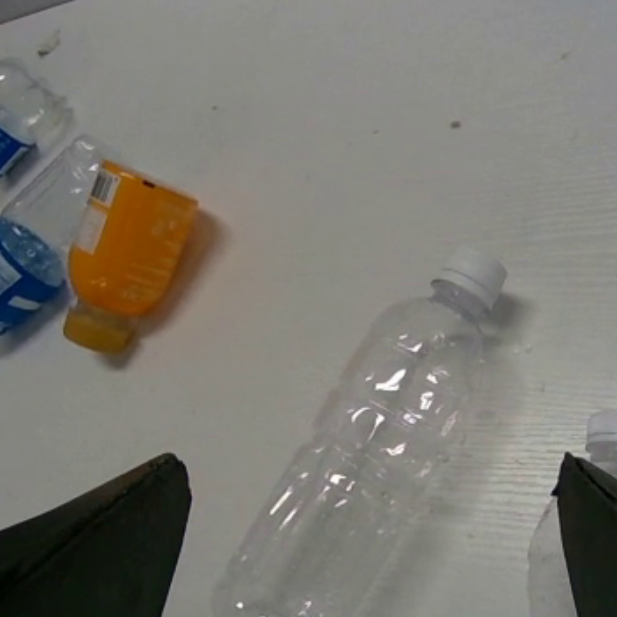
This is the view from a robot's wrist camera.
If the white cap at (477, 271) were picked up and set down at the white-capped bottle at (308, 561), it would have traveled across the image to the left.
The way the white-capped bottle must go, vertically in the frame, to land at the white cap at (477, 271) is up.
